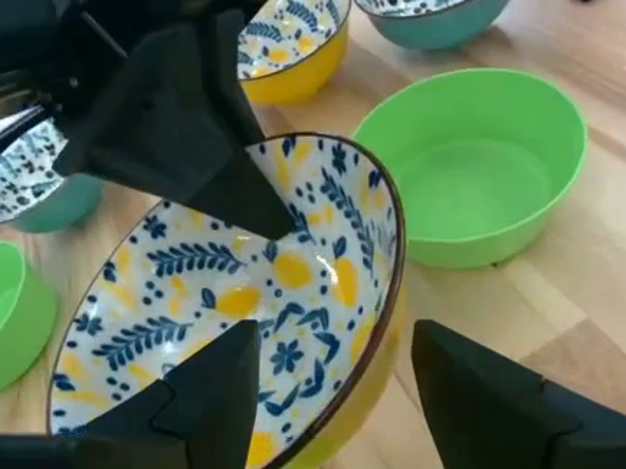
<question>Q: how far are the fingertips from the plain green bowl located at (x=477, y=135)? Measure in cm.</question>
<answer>approx. 22.7 cm</answer>
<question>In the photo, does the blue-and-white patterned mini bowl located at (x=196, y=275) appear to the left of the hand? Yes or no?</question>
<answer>yes</answer>
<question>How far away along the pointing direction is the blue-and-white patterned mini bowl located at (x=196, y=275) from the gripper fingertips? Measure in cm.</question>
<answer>approx. 7.4 cm</answer>
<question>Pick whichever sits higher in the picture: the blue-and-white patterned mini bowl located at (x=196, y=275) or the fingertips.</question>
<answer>the blue-and-white patterned mini bowl located at (x=196, y=275)</answer>
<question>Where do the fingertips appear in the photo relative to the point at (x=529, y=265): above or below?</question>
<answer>below</answer>
